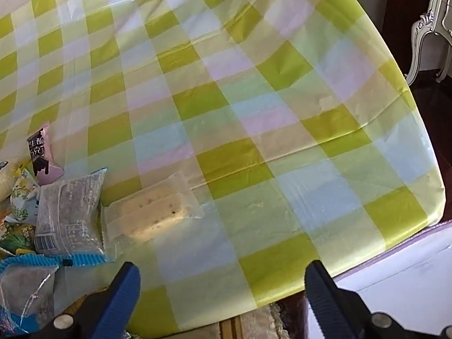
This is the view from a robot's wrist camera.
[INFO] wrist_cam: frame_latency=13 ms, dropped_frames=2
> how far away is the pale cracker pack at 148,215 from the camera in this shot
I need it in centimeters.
approx. 20.8 cm
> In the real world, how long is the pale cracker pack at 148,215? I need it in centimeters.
approx. 8.1 cm
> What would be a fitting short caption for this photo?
Snack packets on a checkered tablecloth
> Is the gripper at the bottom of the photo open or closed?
Open
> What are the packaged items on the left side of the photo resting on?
They are resting on a checkered tablecloth.
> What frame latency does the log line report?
13 ms
